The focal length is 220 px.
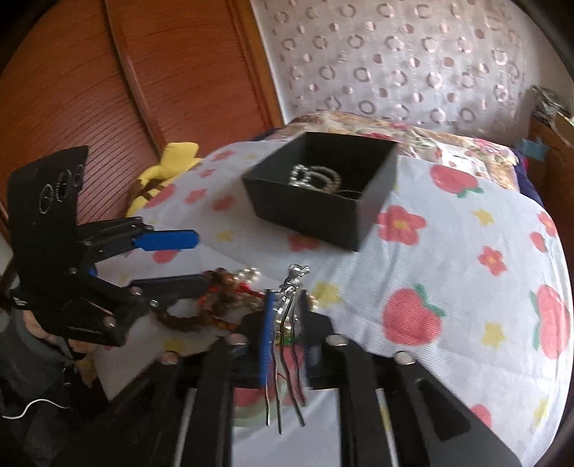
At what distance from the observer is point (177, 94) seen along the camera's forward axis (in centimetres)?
71.6

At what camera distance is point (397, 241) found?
188 millimetres

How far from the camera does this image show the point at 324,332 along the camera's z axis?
0.086 meters

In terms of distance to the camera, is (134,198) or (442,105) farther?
(442,105)

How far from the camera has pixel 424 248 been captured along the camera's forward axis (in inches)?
6.87

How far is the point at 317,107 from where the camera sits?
1.884m

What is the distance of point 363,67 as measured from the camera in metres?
1.350

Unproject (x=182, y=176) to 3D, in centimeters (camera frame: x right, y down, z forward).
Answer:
(-22.1, -14.0, 42.3)

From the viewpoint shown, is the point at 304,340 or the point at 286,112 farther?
the point at 286,112

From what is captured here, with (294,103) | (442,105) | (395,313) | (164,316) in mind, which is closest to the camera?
(395,313)

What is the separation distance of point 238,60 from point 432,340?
136.9cm

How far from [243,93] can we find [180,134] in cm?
46.6

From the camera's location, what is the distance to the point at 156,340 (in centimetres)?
16.8

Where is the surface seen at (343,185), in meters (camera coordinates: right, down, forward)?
(0.072, -0.070, 0.262)

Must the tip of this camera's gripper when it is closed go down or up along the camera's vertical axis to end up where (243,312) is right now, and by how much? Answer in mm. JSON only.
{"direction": "down", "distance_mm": 21}

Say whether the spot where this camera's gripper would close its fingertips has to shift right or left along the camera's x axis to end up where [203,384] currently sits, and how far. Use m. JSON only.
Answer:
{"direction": "left", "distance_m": 0.026}

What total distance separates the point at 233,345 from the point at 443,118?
2116 millimetres

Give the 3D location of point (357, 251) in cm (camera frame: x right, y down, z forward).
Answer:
(6.3, 0.8, 18.7)

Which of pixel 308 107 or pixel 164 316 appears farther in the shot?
pixel 308 107

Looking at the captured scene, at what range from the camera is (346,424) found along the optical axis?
4.5 cm

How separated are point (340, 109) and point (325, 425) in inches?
87.76

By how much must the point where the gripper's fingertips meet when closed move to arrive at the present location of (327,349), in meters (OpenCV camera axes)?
(0.014, 0.003, -0.054)

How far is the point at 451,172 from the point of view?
24.0cm

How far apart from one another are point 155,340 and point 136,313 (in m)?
0.091

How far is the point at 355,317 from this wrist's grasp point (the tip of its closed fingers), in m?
0.057

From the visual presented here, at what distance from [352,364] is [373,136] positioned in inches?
45.69

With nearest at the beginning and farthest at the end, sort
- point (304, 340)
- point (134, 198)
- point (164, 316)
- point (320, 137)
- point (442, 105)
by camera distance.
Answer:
point (304, 340) → point (164, 316) → point (320, 137) → point (134, 198) → point (442, 105)
